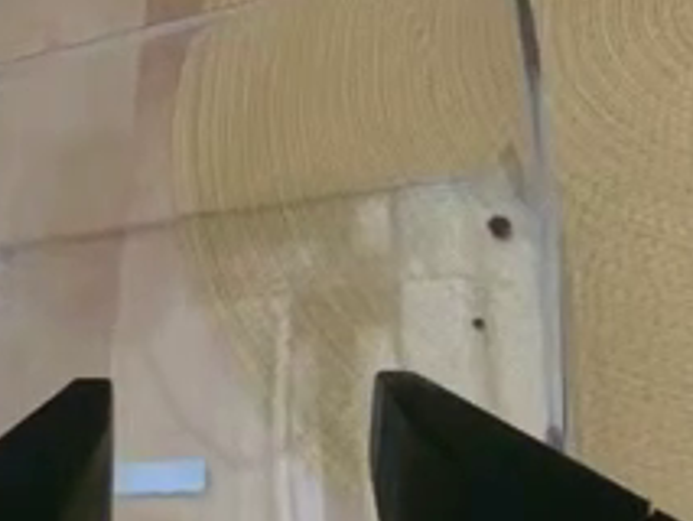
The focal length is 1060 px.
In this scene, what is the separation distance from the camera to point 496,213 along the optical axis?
324 mm

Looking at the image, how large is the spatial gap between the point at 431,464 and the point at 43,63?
1.198 feet

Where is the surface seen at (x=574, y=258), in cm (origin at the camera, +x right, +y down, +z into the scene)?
(6.0, -0.1, 31.1)

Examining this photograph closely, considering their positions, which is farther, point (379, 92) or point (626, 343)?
point (379, 92)

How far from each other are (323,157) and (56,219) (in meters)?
0.102

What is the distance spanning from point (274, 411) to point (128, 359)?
0.056 m

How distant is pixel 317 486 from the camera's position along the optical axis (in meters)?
0.302

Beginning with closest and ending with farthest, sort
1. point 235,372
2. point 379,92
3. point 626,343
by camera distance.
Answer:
point 626,343, point 235,372, point 379,92

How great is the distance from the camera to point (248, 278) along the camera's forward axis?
1.116 feet

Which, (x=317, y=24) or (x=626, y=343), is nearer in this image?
(x=626, y=343)

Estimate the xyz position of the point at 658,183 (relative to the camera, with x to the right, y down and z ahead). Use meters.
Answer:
(0.083, -0.021, 0.314)

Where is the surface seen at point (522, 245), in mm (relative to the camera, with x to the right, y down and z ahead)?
(48, -4, 317)

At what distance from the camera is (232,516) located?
305 mm

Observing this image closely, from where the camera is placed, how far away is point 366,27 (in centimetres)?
37.2

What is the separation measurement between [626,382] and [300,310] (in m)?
0.094

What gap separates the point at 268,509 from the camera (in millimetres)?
304

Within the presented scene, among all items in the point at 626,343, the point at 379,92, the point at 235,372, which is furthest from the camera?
the point at 379,92

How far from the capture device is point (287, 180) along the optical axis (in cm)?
35.2

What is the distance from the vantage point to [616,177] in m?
0.319

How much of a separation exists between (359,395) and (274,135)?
0.101 metres

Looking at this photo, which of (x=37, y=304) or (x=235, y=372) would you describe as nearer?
(x=235, y=372)

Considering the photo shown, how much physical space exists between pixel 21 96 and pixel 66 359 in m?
0.126

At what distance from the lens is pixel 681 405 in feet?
0.935
